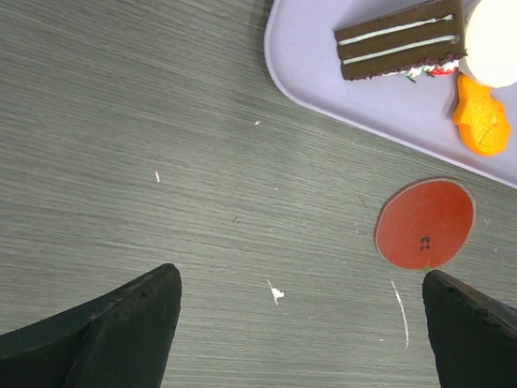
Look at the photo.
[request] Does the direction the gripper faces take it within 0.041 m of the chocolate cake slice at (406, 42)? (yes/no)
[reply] No
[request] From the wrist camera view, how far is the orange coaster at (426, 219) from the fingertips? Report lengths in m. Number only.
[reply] 0.196
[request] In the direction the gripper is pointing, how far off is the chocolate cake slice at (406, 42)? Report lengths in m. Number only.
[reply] 0.143
